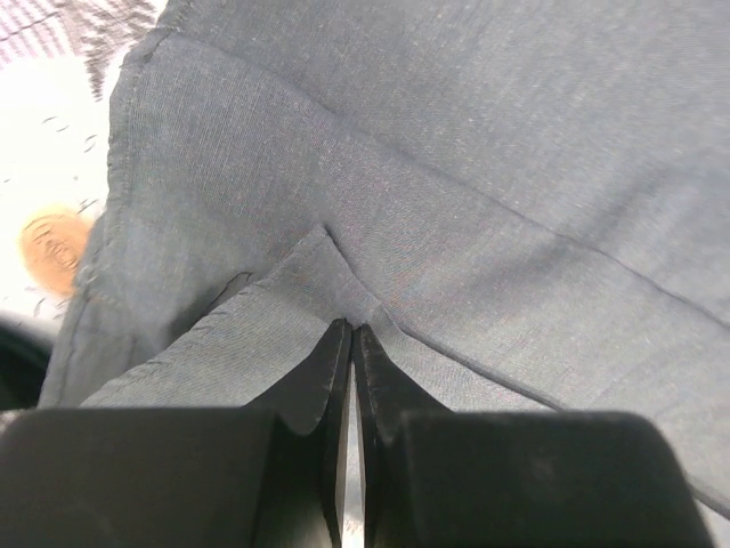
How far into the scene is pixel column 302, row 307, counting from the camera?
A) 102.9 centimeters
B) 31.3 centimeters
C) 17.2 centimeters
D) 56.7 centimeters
C) 17.2 centimeters
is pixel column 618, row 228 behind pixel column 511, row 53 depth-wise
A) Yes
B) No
A) Yes
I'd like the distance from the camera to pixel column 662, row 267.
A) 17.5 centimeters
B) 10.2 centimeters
A) 17.5 centimeters
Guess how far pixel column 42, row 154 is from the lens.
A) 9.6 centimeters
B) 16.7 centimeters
B) 16.7 centimeters
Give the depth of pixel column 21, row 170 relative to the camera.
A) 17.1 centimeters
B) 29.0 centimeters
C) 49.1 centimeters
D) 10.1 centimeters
A) 17.1 centimeters
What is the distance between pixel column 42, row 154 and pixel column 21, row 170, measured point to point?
1.3 centimeters
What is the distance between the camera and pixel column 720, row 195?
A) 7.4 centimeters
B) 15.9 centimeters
B) 15.9 centimeters
